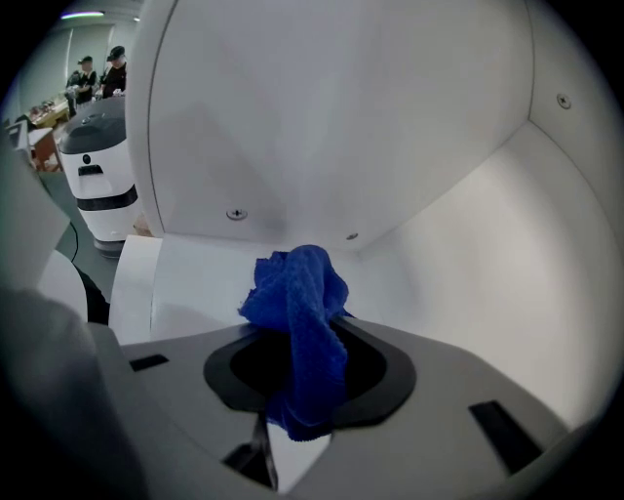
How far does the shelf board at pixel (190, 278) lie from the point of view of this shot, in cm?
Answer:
9.6 centimetres.
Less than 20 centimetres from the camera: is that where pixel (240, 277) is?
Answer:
Yes.
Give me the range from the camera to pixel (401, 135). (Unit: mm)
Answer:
71 millimetres.
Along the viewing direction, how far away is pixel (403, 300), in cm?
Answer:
17.4 centimetres.
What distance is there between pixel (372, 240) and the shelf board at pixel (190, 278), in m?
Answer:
0.217 metres.
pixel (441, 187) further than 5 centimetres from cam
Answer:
Yes.
